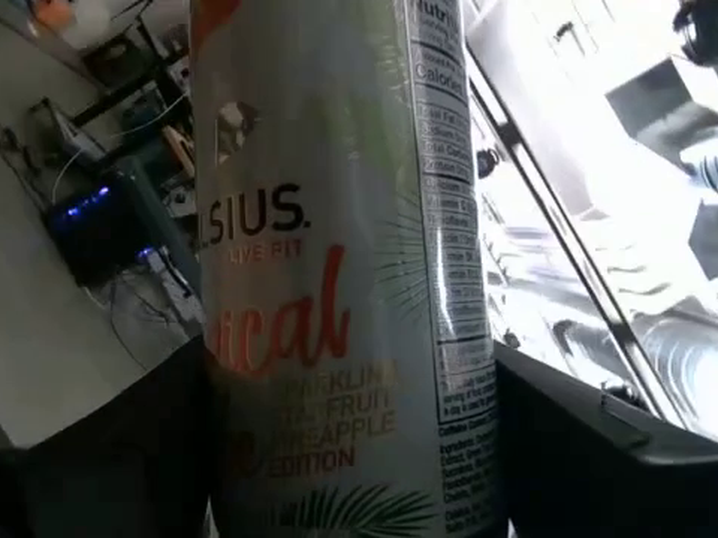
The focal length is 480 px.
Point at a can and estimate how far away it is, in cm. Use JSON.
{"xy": [350, 342], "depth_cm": 7.3}
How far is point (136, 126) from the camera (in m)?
3.273
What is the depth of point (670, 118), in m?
2.206
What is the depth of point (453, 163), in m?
0.084
